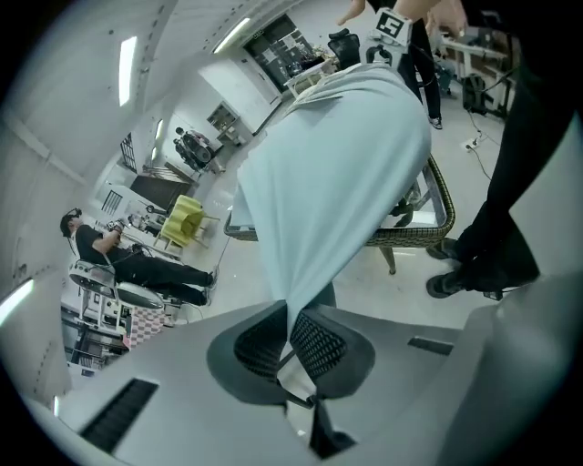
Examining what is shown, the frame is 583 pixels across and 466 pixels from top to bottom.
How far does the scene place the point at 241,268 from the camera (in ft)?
4.463

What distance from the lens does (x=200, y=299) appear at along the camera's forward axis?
1467 mm

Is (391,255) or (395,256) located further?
(395,256)

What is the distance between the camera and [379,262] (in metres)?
0.735

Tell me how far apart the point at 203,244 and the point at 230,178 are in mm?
1594

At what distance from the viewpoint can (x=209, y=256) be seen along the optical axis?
1.862 m

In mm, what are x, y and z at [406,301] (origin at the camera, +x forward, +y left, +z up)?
(563, -645, -376)

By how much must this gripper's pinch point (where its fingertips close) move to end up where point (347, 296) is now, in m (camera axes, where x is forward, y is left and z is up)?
(0.646, -0.353, -0.334)

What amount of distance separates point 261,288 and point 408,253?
1.107 meters

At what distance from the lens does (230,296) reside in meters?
1.283

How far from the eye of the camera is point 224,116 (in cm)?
289.7

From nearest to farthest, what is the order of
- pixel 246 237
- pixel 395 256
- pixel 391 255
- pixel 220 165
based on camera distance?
pixel 246 237, pixel 391 255, pixel 395 256, pixel 220 165

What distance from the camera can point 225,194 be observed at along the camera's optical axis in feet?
8.236

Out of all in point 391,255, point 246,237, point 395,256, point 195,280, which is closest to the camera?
point 246,237

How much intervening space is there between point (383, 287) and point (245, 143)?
437.1cm

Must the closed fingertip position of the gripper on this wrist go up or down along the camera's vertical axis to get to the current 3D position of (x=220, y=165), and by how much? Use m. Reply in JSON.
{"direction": "up", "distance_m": 2.038}

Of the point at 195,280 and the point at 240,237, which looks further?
the point at 195,280

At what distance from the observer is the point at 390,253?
53.4cm

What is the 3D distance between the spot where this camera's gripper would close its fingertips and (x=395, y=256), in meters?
0.867

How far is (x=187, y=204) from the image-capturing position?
1.601 meters

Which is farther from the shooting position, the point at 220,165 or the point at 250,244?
the point at 220,165

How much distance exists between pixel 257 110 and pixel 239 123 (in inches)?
32.32

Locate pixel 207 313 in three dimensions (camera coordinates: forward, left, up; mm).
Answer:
(1383, 980, -980)

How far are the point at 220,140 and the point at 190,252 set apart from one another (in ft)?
11.244

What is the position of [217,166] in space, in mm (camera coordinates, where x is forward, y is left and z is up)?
(3541, 2081, 1969)

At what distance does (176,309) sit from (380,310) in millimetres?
2981

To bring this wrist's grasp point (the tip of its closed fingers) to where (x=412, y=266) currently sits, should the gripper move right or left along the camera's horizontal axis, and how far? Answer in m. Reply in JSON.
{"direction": "right", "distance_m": 0.704}
